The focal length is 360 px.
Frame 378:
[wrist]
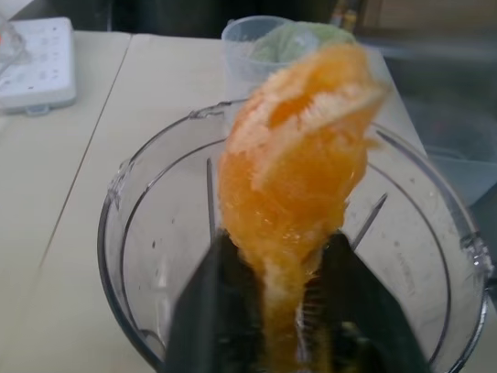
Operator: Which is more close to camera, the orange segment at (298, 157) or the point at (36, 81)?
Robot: the orange segment at (298, 157)
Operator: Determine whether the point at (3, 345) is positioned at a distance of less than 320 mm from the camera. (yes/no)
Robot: yes
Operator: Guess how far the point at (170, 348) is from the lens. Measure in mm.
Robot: approx. 59 mm
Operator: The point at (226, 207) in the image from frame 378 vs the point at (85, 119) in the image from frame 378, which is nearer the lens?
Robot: the point at (226, 207) in the image from frame 378
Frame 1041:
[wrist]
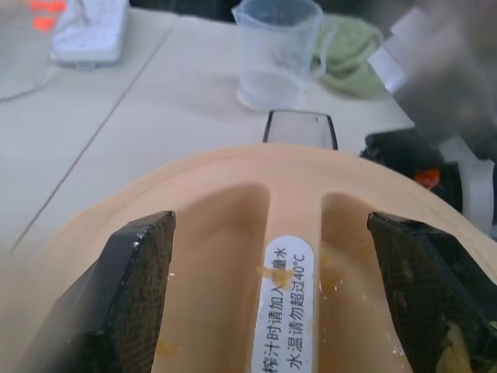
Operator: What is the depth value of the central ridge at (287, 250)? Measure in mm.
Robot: approx. 100 mm
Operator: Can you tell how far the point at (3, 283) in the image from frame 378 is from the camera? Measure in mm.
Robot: approx. 267 mm
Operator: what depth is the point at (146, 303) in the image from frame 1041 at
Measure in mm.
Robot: approx. 74 mm
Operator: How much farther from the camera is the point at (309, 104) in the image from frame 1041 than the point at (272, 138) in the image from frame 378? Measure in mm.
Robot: 405 mm
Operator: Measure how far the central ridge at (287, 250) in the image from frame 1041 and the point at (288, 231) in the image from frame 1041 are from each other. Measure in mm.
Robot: approx. 7 mm
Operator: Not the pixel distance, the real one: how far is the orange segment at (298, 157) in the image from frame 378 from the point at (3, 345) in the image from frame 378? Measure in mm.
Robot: approx. 275 mm
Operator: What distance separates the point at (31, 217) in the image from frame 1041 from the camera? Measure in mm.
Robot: approx. 307 mm
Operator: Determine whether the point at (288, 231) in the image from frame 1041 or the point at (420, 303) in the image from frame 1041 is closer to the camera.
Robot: the point at (420, 303) in the image from frame 1041
